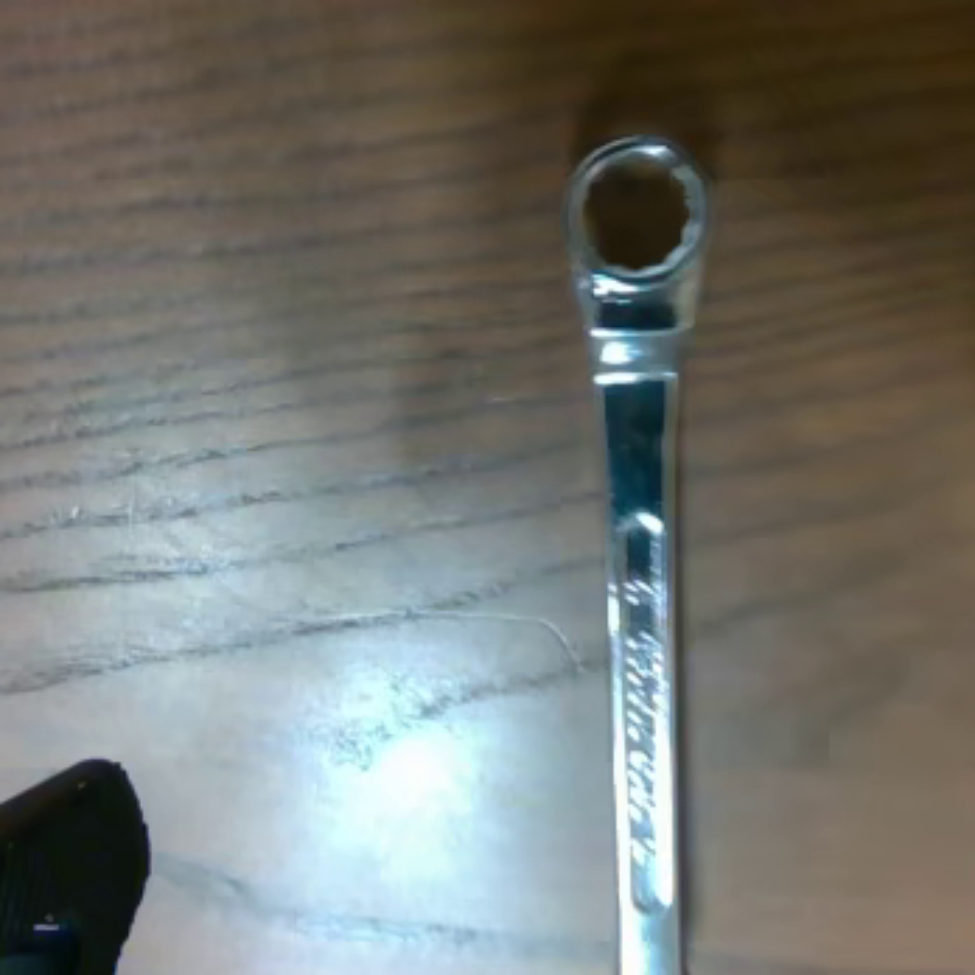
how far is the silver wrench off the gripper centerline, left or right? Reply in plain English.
1.1 centimetres right, approximately.
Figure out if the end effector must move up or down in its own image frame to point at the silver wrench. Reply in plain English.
Up, toward the silver wrench.
